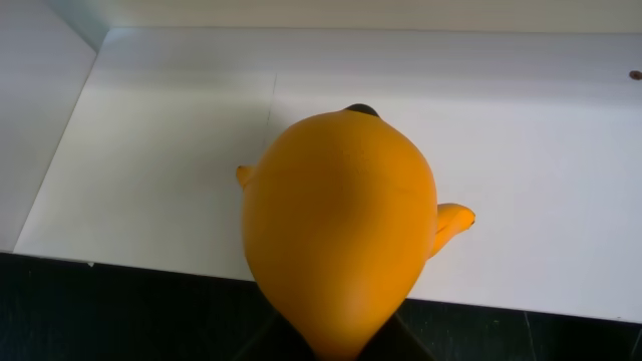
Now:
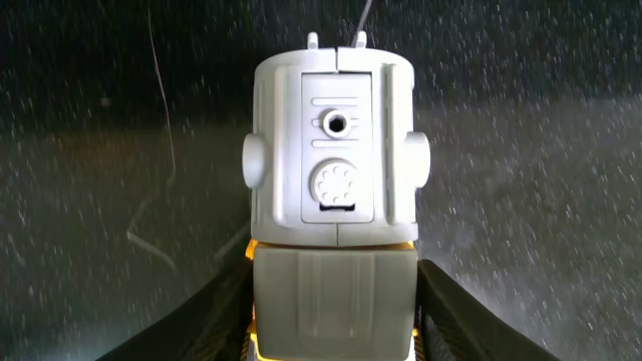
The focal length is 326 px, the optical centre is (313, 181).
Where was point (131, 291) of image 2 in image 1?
out of view
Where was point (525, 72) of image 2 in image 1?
out of view
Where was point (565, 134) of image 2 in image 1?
out of view
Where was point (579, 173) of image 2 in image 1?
out of view
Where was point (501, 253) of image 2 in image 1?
out of view
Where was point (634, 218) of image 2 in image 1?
out of view
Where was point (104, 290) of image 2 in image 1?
out of view
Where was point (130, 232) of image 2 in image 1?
out of view
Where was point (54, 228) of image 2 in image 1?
out of view
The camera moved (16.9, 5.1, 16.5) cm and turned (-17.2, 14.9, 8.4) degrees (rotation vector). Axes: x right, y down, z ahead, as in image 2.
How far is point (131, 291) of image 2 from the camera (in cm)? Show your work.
In image 1: out of view, so can't triangulate
Depth ≈ 13.6 cm
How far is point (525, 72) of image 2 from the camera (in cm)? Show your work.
In image 1: out of view, so can't triangulate
Depth ≈ 17.4 cm
